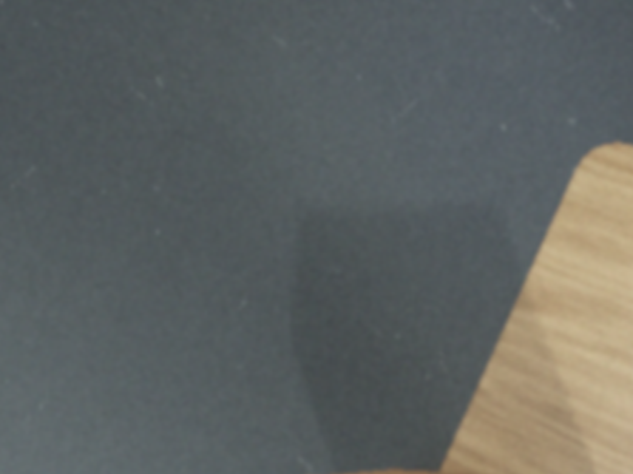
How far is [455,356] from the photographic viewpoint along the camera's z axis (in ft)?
1.09

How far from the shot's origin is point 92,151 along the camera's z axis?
40.6cm

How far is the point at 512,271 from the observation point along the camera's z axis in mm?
332

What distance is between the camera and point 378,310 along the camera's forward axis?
347 millimetres

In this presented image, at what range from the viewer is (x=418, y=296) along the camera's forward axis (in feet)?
1.12
